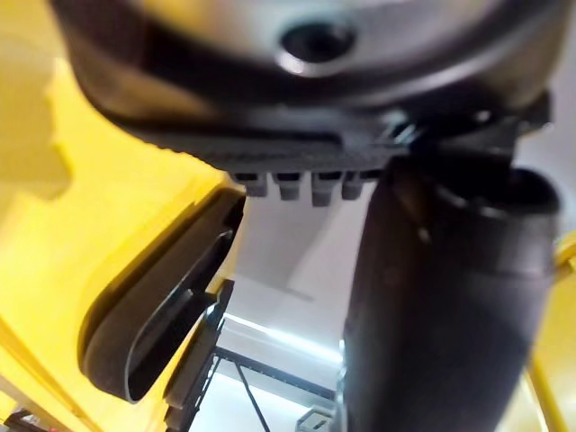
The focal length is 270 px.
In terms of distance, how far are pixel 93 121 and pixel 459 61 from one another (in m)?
0.157

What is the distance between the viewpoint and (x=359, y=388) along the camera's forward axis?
0.063 m

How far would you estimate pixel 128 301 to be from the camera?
0.723 feet

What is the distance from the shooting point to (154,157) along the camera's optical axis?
19.7 cm

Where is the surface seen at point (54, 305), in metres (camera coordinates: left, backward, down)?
(0.141, -0.154, 0.042)

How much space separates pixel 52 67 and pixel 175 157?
12.8 cm

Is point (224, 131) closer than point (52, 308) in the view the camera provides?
Yes

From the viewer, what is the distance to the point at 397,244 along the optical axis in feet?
0.167

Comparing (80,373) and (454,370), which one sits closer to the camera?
(454,370)

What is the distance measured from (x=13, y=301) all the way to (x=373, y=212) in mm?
166

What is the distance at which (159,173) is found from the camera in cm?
21.3

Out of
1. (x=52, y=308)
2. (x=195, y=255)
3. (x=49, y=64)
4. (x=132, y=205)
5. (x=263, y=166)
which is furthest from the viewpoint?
(x=195, y=255)

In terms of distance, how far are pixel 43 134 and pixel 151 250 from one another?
0.160 meters

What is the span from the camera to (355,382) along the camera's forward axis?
0.211 ft

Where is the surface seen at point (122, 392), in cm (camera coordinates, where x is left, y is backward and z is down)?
(14.5, -22.1, 13.2)

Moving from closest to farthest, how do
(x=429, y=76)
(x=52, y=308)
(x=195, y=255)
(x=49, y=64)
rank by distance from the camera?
(x=429, y=76) → (x=49, y=64) → (x=52, y=308) → (x=195, y=255)

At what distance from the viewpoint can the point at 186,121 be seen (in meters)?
0.049

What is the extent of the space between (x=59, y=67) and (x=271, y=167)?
10.3 cm

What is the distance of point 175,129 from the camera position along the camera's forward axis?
0.051 meters

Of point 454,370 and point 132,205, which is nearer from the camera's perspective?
point 454,370

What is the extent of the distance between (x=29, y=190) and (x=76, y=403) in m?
0.211

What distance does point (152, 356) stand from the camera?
0.305 meters

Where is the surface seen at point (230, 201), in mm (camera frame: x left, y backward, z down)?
(95, -372, -42)
